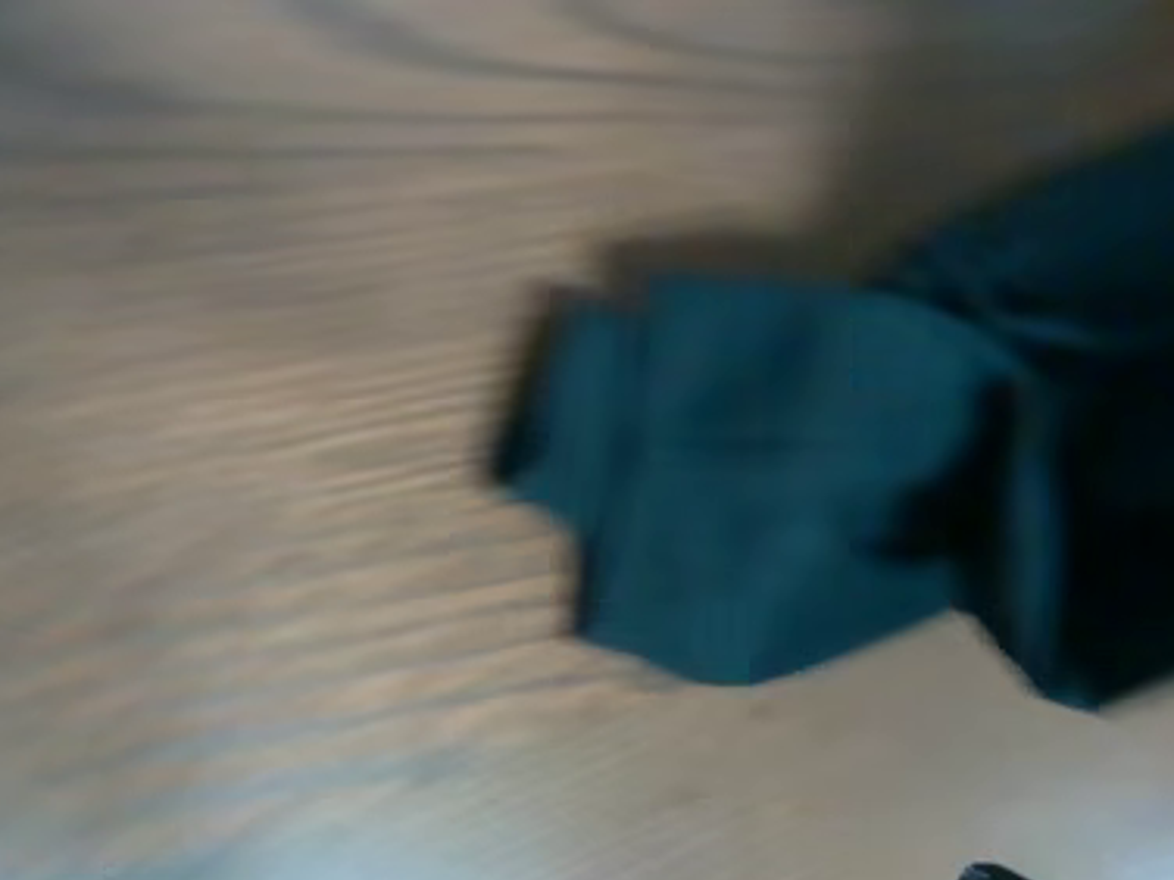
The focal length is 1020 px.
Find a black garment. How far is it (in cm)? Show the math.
Pixel: (1091, 435)
Opposite edges: (963, 223), (1104, 699)
Size in pixels = sqrt((1104 - 963)**2 + (699 - 223)**2) = 496 px
Physical size ~ 18.9 cm
Distance = focal length * physical size / size in pixels = 1020 * 18.9 / 496 = 38.9 cm
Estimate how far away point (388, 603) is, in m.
0.316
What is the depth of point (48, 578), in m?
0.282
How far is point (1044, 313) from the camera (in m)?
0.386
